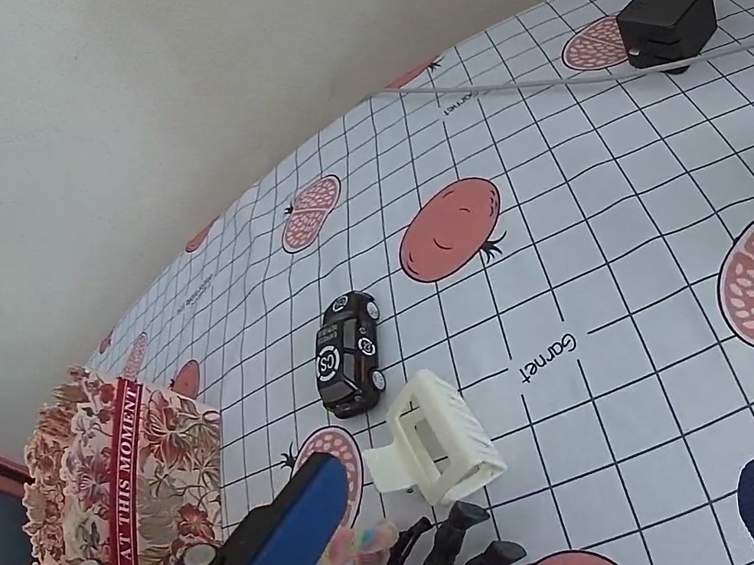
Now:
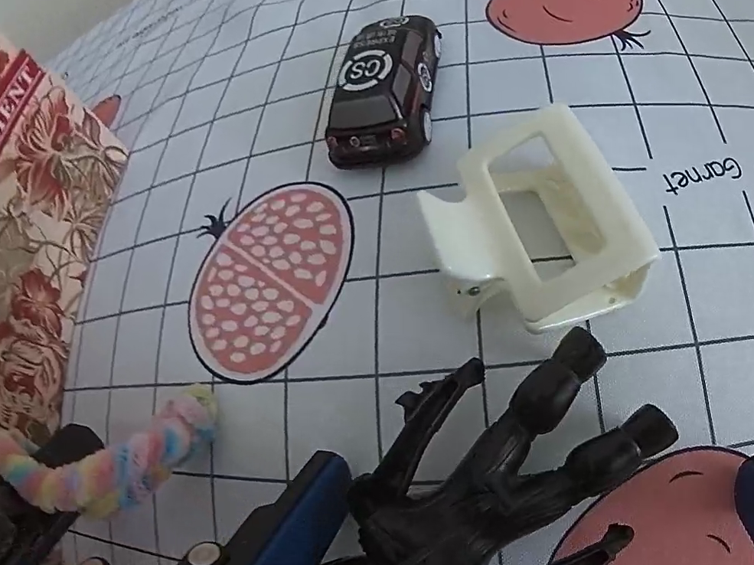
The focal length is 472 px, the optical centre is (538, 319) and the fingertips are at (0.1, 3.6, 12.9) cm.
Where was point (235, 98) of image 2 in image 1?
[273, 366]
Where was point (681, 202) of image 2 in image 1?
[533, 387]
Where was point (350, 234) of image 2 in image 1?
[359, 457]
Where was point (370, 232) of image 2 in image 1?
[368, 454]
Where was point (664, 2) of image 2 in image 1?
[516, 190]
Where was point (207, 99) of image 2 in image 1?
[256, 367]
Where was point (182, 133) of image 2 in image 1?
[249, 395]
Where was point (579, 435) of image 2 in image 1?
[468, 557]
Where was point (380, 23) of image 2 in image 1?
[333, 305]
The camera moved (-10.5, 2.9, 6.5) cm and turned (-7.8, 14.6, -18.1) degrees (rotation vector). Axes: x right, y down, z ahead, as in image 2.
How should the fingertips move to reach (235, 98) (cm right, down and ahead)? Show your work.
Same point in image 1: (273, 366)
Lens distortion: too large to triangulate
Estimated depth ≈ 16.4 cm
Right of the camera ≈ -13.8 cm
Down from the camera ≈ -10.0 cm
From the fingertips = (right, down, depth) - fingertips = (-13.8, -10.0, 16.4) - (0.1, 3.6, 12.9) = (-13.9, -13.6, 3.5) cm
If I closed now, would that point be between the fingertips? no
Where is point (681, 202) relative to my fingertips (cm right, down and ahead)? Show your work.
Same point in image 1: (533, 387)
Lens distortion: small
Without the rotation = (533, 387) rotated by (7.8, -14.6, 18.1) degrees = (401, 300)
Disparity in x = 401 - 681 = -280 px
Pixels from centre = 401 - 538 = -137 px
Depth = (focal length · move right - pixels from centre · move ahead) / disparity = (472 · (-10.5) - (-137) · 6.5) / (-280) = (-4956 - (-890.5)) / (-280) = -4065.5 / (-280) = 14.5 cm
Right of the camera ≈ 4.6 cm
Down from the camera ≈ -3.8 cm
From the fingertips = (right, down, depth) - fingertips = (4.6, -3.8, 14.5) - (0.1, 3.6, 12.9) = (4.5, -7.4, 1.6) cm
If I closed now, would that point be between the fingertips? no
